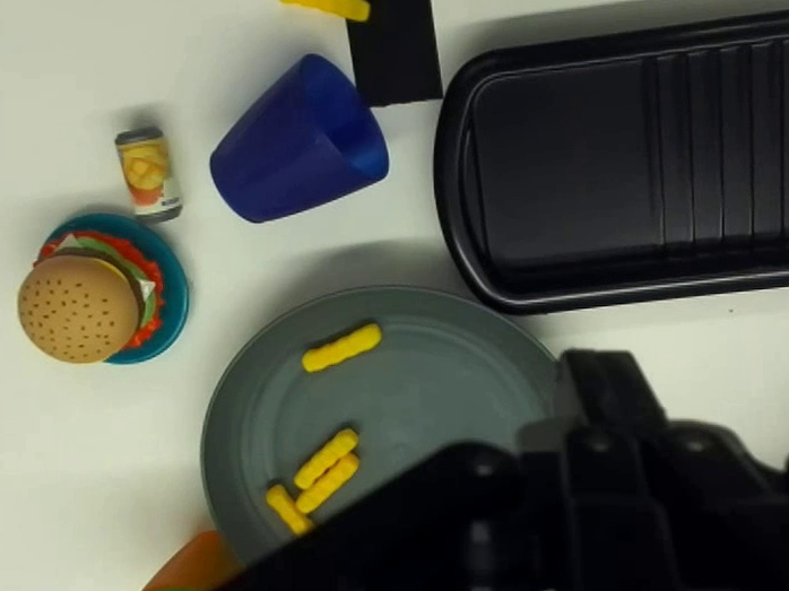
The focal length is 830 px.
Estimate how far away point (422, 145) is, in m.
0.500
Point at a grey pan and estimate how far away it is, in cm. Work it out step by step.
Position in the image: (450, 384)
Opposite edges: (203, 465), (521, 329)
Span in pixels = sqrt((521 - 203)^2 + (465 - 329)^2) = 346 px
Real span ≈ 22.4 cm
Depth = focal length * real span / span in pixels = 830 * 22.4 / 346 = 53.7 cm
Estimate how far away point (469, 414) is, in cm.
54.6
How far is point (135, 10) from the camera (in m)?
0.482
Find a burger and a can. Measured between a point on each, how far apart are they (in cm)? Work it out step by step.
Burger: at (93, 288), depth ≈ 47.0 cm
Can: at (144, 153), depth ≈ 48.4 cm
Offset across the image ≈ 8.3 cm
Depth offset = 48.4 - 47.0 = 1.4 cm
Straight-line distance = sqrt(offset across the image^2 + depth offset^2) = sqrt(8.3^2 + 1.4^2) = 8.4 cm
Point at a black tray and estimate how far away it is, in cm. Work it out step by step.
Position in the image: (666, 164)
Opposite edges: (653, 30), (686, 295)
Span in pixels = sqrt((686 - 653)^2 + (295 - 30)^2) = 267 px
Real span ≈ 15.3 cm
Depth = focal length * real span / span in pixels = 830 * 15.3 / 267 = 47.6 cm
